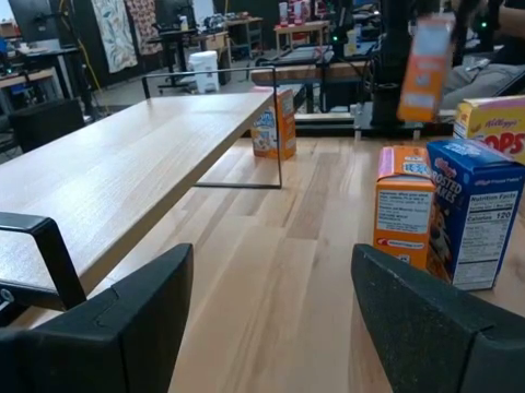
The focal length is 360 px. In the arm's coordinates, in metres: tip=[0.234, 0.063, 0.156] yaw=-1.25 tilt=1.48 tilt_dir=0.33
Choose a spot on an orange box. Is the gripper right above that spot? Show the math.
Orange box: at (426, 66)
Going straight down, the gripper lands: below the image
Error right in the image ≈ 0.221 m
Error up in the image ≈ 0.389 m
Image right, in the arm's axes = (cos(yaw), sin(yaw)) = (cos(-1.25), sin(-1.25)) = (0.315, -0.949)
Image up, in the arm's axes = (-sin(yaw), cos(yaw)) = (0.949, 0.315)
Move = error right × image right + error up × image up = 0.221 × (0.315, -0.949) + 0.389 × (0.949, 0.315) = (0.439, -0.087) m
Goal = tip + move = (0.234, 0.063) + (0.439, -0.087) = (0.673, -0.024) m
Length of the move = √(0.439² + (-0.087)²) = 0.448 m
Lined up (within 0.02 m)? 0.448 ≥ 0.02, so no
